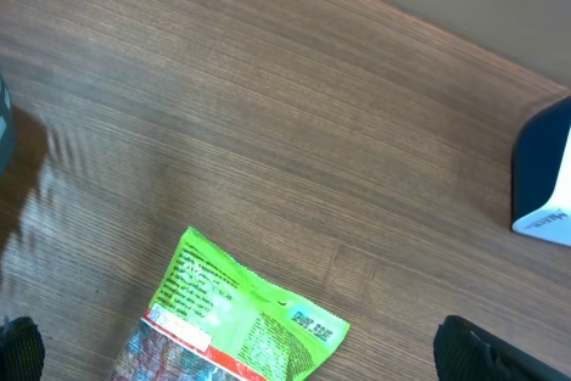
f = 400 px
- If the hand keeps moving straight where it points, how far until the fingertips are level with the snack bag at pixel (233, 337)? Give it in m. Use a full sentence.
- Measured along the approach axis, the fingertips are short of the snack bag at pixel (233, 337) by 0.130 metres.
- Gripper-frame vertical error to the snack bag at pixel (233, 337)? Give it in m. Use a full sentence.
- The gripper's vertical error to the snack bag at pixel (233, 337), expressed in its own frame, is 0.131 metres down.
